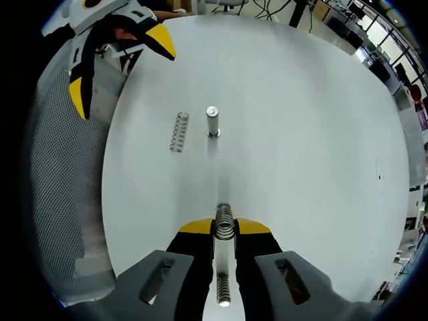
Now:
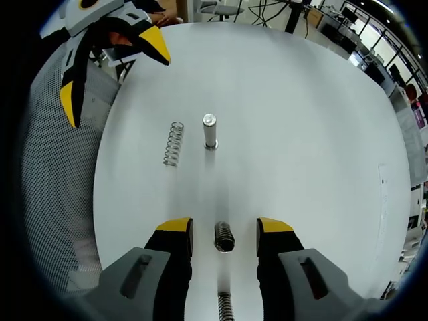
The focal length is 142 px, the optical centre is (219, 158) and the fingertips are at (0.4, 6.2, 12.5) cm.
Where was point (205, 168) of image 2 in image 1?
[208, 154]
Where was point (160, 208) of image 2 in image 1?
[167, 194]
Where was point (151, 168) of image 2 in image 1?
[158, 154]
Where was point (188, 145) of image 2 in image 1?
[192, 133]
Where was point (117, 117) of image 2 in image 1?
[124, 109]
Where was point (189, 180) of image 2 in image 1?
[193, 166]
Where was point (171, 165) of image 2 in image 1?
[177, 151]
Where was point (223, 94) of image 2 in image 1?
[226, 86]
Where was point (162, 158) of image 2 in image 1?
[169, 145]
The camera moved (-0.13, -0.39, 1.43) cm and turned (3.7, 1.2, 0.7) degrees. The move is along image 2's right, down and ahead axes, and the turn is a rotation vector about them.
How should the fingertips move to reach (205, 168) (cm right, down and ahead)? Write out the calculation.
Same point in image 1: (208, 154)
Lens distortion: small
Without the rotation = (208, 154) rotated by (-3.7, -1.2, -0.7) degrees = (205, 163)
Disparity in y = 163 - 168 = -5 px, too small to triangulate
Estimated depth ≈ 16.2 cm
Right of the camera = (x - centre x) * depth / focal length = (205 - 219) * 16.2 / 142 = -1.6 cm
Down from the camera = (y - centre y) * depth / focal length = (168 - 158) * 16.2 / 142 = 1.1 cm
From the fingertips = (right, down, depth) - fingertips = (-1.6, 1.1, 16.2) - (0.4, 6.2, 12.5) = (-2.0, -5.1, 3.7) cm
Between the fingers? no
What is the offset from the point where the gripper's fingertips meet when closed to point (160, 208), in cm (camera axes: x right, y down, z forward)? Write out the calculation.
Same point in image 1: (167, 194)
Lens distortion: too large to triangulate
Estimated depth ≈ 14.6 cm
Right of the camera ≈ -6.8 cm
Down from the camera ≈ 5.8 cm
From the fingertips = (right, down, depth) - fingertips = (-6.8, 5.8, 14.6) - (0.4, 6.2, 12.5) = (-7.2, -0.4, 2.1) cm
Between the fingers? no
